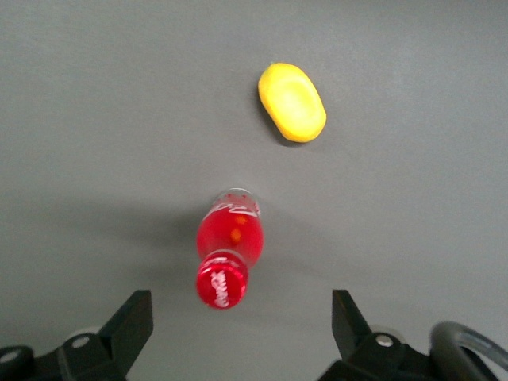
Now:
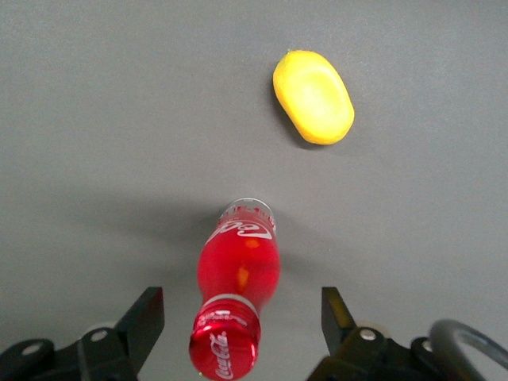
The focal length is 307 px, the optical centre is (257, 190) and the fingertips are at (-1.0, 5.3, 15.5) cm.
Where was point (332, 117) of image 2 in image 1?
[308, 119]
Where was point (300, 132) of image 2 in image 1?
[281, 132]
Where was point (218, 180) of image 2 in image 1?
[210, 173]
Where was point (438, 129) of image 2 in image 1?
[397, 131]
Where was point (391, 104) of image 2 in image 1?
[358, 109]
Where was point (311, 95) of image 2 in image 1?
[290, 101]
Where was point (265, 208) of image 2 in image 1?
[251, 196]
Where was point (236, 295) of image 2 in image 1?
[230, 250]
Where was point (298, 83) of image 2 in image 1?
[279, 90]
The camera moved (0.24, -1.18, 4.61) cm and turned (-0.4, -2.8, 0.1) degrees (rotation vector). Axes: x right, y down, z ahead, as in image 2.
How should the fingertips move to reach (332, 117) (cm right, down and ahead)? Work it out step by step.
In image 1: (308, 119)
Lens distortion: small
Corrected for the turn = (308, 119) rotated by (0.4, 2.8, -0.1) degrees = (324, 116)
Shift in x = 324 - 332 = -8 px, too small to triangulate
Depth by eye ≈ 24.6 cm
Right of the camera ≈ 6.1 cm
Down from the camera ≈ -6.0 cm
Offset = (right, down, depth) - fingertips = (6.1, -6.0, 24.6) - (-1.0, 5.3, 15.5) = (7.1, -11.3, 9.1) cm
Between the fingers? no
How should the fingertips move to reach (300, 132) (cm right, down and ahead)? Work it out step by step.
In image 1: (281, 132)
Lens distortion: small
Corrected for the turn = (281, 132) rotated by (0.4, 2.8, -0.1) degrees = (296, 129)
Shift in x = 296 - 300 = -4 px, too small to triangulate
Depth by eye ≈ 26.1 cm
Right of the camera = (x - centre x) · depth / focal length = (300 - 257) · 26.1 / 307 = 3.7 cm
Down from the camera = (y - centre y) · depth / focal length = (132 - 190) · 26.1 / 307 = -4.9 cm
Offset = (right, down, depth) - fingertips = (3.7, -4.9, 26.1) - (-1.0, 5.3, 15.5) = (4.7, -10.2, 10.6) cm
Between the fingers? no
